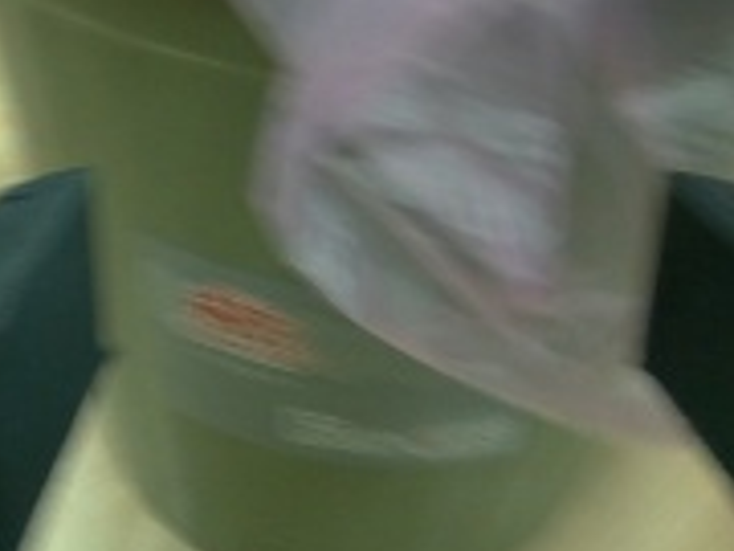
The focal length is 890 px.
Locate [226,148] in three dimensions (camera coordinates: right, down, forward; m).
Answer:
(-0.025, -0.022, 0.151)

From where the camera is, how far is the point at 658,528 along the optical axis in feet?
0.885

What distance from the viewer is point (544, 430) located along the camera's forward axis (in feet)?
0.692

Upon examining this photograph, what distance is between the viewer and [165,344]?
0.190 meters

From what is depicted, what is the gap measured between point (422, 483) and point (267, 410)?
0.137ft

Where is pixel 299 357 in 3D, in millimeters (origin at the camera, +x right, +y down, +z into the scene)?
(-14, 16, 179)

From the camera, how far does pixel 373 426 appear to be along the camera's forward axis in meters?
0.191

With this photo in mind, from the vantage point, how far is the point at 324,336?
0.174 m

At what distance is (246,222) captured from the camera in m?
0.160

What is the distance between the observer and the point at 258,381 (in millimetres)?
187

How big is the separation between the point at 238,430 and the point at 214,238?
2.12 inches

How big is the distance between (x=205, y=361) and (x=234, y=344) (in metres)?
0.010

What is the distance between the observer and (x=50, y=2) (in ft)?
0.477

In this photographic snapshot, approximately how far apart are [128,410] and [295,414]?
5.6 cm

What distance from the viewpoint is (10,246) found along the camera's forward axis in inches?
3.19

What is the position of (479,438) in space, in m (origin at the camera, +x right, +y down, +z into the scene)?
(0.024, 0.036, 0.200)
